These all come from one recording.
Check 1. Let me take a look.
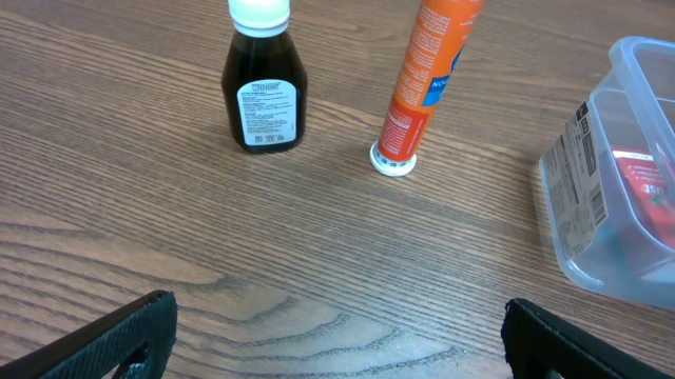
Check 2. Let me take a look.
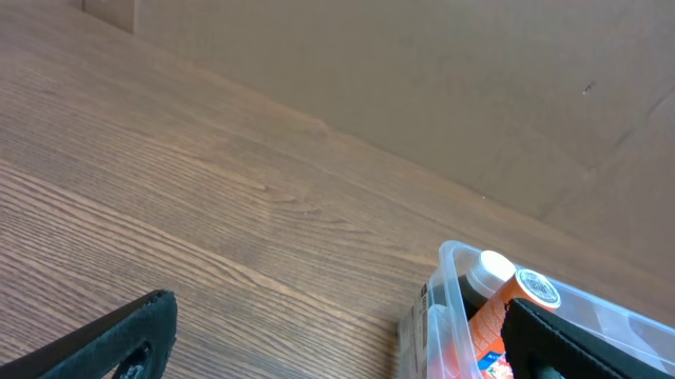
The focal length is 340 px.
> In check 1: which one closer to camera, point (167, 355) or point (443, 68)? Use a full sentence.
Out of point (167, 355) and point (443, 68), closest to the camera is point (167, 355).
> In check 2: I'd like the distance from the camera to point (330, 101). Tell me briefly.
The distance from the camera to point (330, 101) is 590 mm.
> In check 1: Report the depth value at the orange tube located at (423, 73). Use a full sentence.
By my estimate, the orange tube located at (423, 73) is 180 mm from the camera.
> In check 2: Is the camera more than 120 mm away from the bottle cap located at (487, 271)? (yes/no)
Yes.
